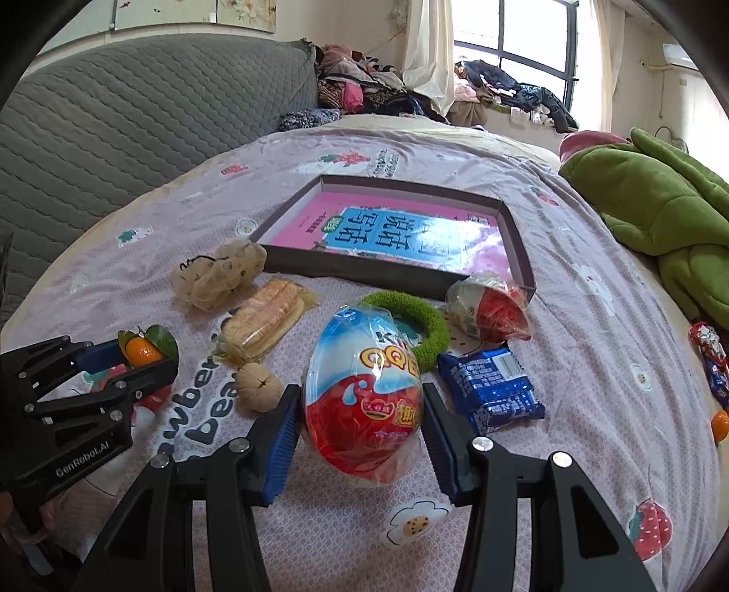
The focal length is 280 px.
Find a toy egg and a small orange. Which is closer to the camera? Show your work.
Toy egg: at (363, 389), depth ~ 9.1 cm
Small orange: at (140, 352), depth ~ 13.5 cm
Comparison: 9.1 < 13.5
Closer: toy egg
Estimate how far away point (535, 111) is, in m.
1.702
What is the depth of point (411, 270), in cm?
24.5
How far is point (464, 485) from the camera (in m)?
0.062
